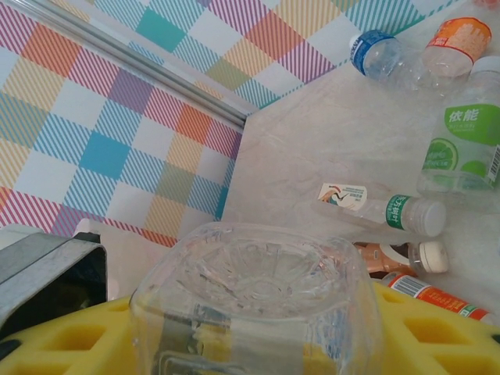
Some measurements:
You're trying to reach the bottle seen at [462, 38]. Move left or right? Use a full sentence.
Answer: Relative to the gripper, the bottle seen at [462, 38] is on the right.
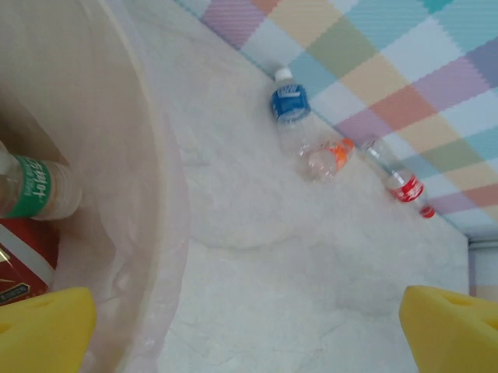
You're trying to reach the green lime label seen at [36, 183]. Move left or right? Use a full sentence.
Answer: Relative to the gripper, the green lime label seen at [36, 183] is on the left.
